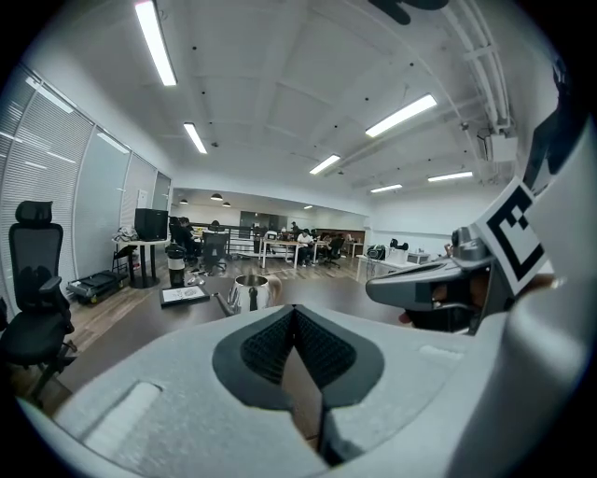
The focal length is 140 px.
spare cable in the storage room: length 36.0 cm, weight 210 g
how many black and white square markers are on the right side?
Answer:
there's one black and white square marker on the right.
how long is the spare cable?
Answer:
36.0 cm
How far does point [316, 141] lie from the point of view of this shot?
Answer:
around 3.52 m
Looking at this photo, what's the depth of the kettle seen at [249, 291]?
Answer:
around 0.35 m
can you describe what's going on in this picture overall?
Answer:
it's a fisheye view of a big open office with bright strip lights on a white ceiling. a gripper with dark jaws is in the foreground by a dark table, and people are sitting at desks in the back. there's an empty office chair over on the left.
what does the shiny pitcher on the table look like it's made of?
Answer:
shiny metal, probably steel
Find the depth of point [361, 182].
Answer:
around 5.41 m
How far away from the viewer does point [230, 184] sit?
Answer:
around 4.22 m
